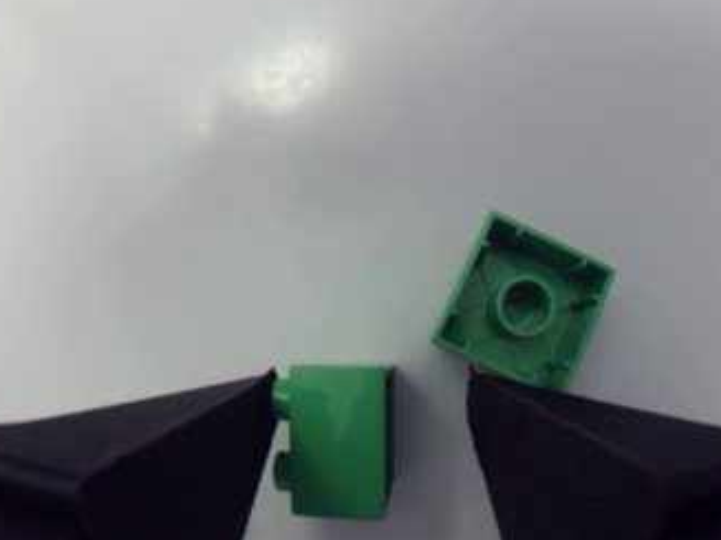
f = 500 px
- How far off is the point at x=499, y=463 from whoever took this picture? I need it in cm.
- Its depth is about 9 centimeters.
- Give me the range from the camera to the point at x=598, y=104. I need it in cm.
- Approximately 13 centimeters.
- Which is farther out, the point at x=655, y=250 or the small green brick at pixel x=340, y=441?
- It's the point at x=655, y=250.
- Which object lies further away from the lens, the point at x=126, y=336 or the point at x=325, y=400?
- The point at x=126, y=336 is further.
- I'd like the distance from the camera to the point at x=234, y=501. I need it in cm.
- That's 8 centimeters.
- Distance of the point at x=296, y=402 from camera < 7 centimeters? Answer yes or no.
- No.
